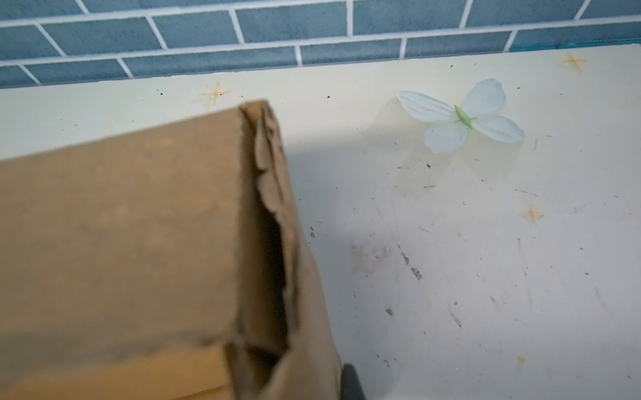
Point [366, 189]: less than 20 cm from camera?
no
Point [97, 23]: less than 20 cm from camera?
no
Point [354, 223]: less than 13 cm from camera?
no
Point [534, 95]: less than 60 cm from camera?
yes
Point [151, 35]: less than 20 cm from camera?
no
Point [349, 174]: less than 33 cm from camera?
yes
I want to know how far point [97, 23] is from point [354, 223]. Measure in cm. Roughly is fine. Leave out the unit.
36
